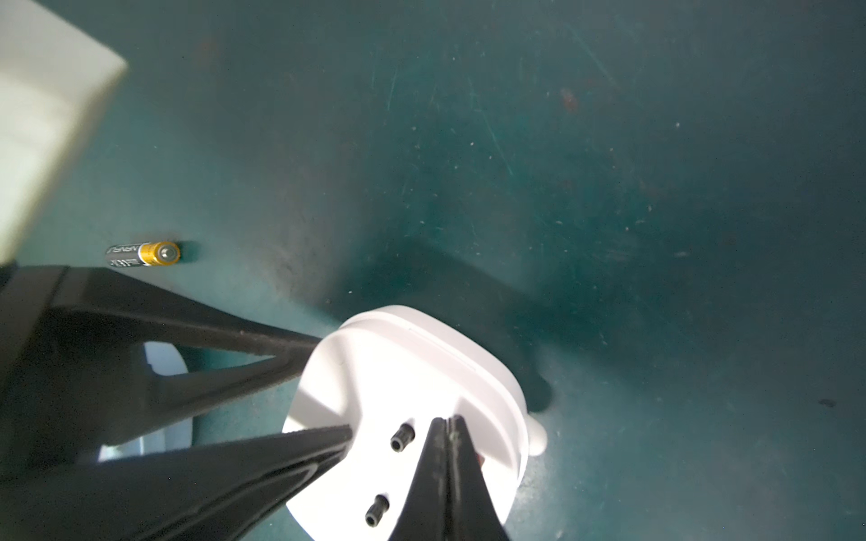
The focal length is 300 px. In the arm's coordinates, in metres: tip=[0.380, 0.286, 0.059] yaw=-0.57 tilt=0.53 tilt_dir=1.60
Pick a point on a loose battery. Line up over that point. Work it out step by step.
Loose battery: at (142, 254)
Going straight down, the gripper lands at: (443, 433)
Gap right in the picture ≈ -0.210 m
Gap up in the picture ≈ 0.051 m
Picture right, in the arm's axes = (cos(yaw), sin(yaw)) = (cos(-0.57), sin(-0.57)) = (0.842, -0.540)
Picture up, in the arm's axes = (-sin(yaw), cos(yaw)) = (0.540, 0.842)
Move = gap right · picture right + gap up · picture up = -0.210 · (0.842, -0.540) + 0.051 · (0.540, 0.842) = (-0.149, 0.156) m
Target = tip + move = (0.380, 0.286) + (-0.149, 0.156) = (0.231, 0.442) m
Length of the move = √((-0.149)² + 0.156²) = 0.216 m
Lined up before the move (within 0.02 m)? 0.216 ≥ 0.02, so no
